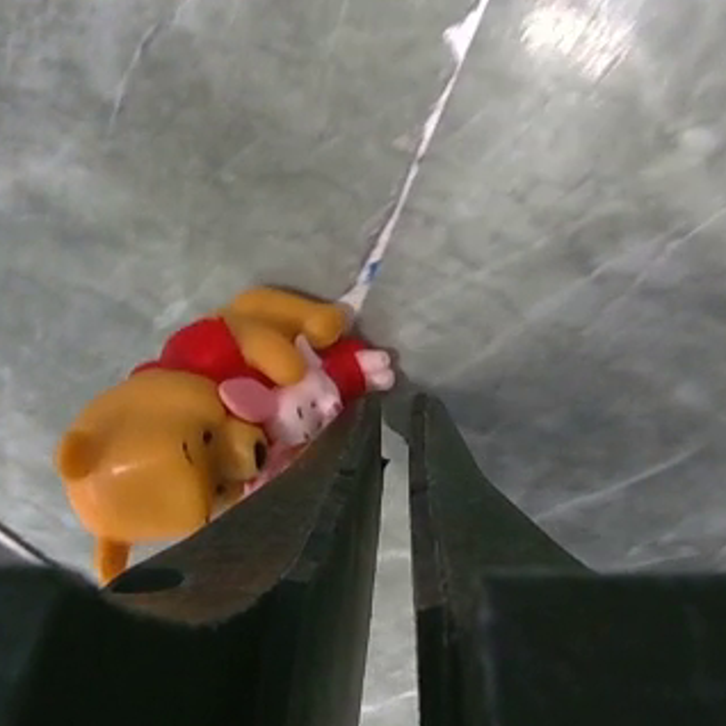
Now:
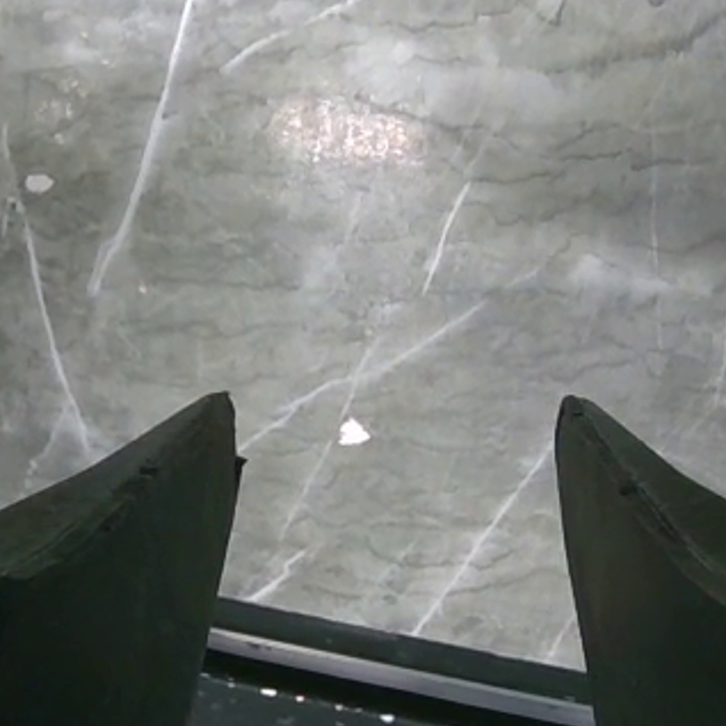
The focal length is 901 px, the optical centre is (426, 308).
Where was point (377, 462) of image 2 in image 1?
out of view
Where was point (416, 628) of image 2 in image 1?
out of view
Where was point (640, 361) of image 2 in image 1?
out of view
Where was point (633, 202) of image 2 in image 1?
out of view
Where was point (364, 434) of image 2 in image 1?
out of view
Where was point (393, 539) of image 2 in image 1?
out of view
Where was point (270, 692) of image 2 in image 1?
out of view
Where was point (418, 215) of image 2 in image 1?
out of view
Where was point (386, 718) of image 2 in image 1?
out of view
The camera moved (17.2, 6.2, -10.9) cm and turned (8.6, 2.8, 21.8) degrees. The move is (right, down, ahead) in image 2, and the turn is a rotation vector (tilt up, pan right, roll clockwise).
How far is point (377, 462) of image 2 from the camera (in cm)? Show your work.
Match in image 1: out of view, so can't triangulate
Estimated depth ~ 25.1 cm
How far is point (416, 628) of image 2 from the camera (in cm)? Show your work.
Match in image 1: out of view, so can't triangulate
Estimated depth ~ 27.7 cm
